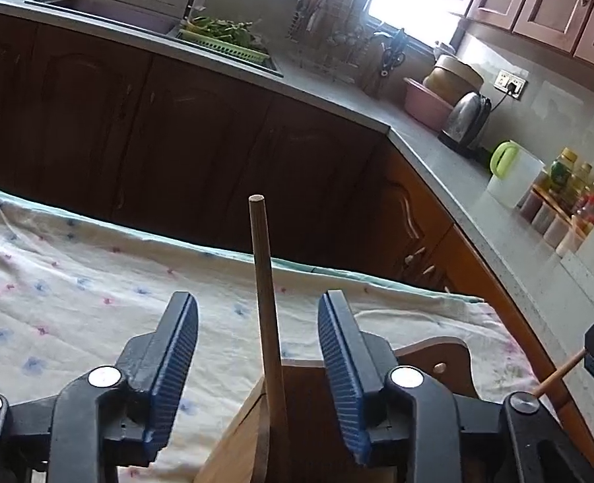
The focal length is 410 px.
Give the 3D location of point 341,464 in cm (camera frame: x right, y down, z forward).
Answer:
(2.7, 12.3, 20.0)

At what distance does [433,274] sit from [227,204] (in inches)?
26.74

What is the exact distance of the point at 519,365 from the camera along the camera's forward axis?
511 millimetres

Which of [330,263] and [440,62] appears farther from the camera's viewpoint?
[440,62]

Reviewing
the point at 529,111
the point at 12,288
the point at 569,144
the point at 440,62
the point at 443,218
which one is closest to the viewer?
the point at 12,288

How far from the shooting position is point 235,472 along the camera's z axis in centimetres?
15.9

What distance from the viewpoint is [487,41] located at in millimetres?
1554

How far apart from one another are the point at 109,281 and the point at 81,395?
1.012 feet

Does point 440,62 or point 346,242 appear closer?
point 346,242

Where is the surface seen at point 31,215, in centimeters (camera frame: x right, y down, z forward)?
(-26.4, -2.0, 34.5)

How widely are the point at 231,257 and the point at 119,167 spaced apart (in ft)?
2.820

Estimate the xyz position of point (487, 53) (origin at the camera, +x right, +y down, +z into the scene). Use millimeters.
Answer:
(888, -814, 1560)

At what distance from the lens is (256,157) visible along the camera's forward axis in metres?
1.170

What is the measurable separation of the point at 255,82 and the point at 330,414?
0.993m

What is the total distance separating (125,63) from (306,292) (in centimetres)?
84.9

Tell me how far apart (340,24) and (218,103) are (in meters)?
0.599

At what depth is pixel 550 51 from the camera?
3.115 ft

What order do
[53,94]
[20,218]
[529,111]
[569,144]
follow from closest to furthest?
[20,218] < [53,94] < [569,144] < [529,111]

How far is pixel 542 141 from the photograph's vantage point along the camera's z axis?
1.224 meters

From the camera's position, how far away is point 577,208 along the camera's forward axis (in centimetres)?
96.3

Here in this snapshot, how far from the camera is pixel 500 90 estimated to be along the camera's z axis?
4.755 feet

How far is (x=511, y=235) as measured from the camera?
0.828m
